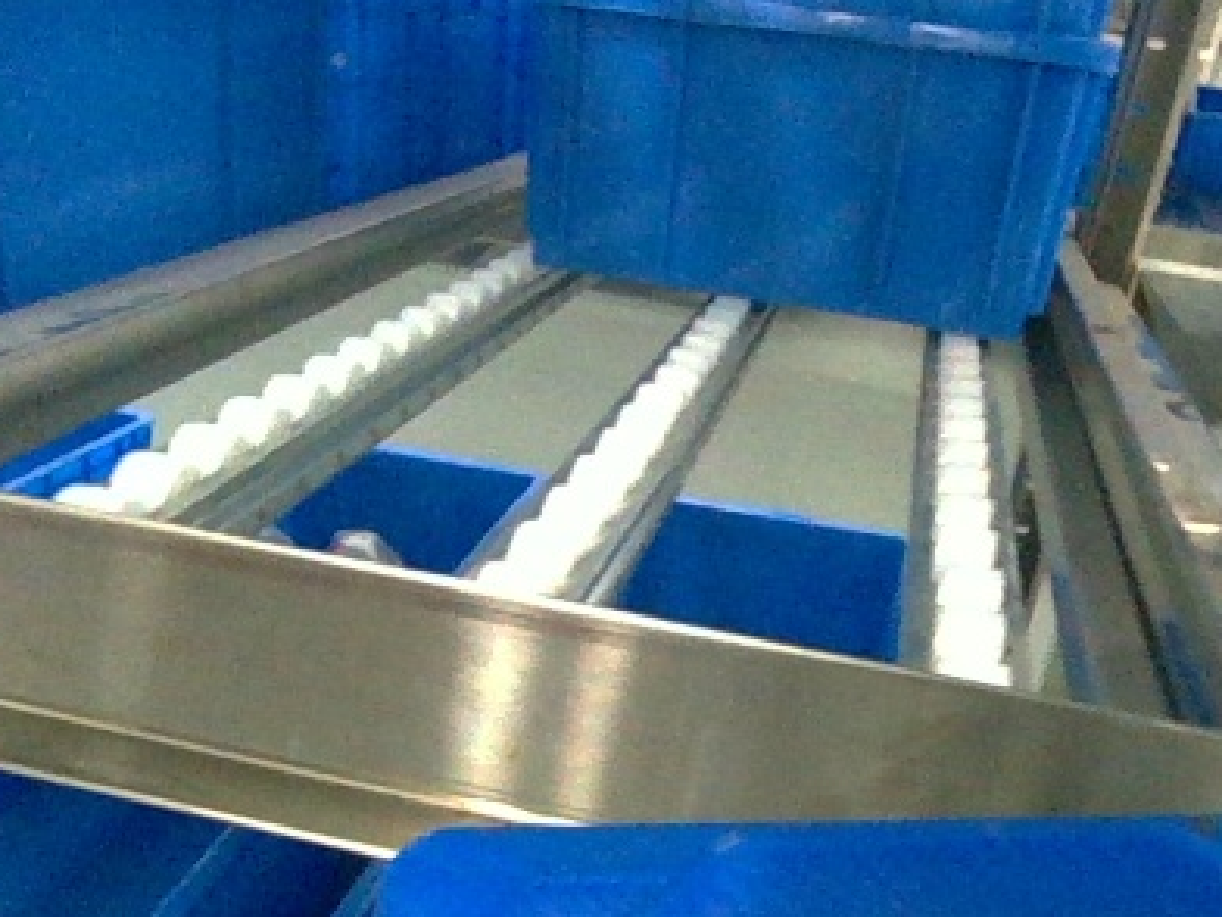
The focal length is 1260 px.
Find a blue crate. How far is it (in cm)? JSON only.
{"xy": [827, 57], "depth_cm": 70.8}
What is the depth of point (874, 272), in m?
0.76
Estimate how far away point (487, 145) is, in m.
1.05
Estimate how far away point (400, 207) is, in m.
0.81
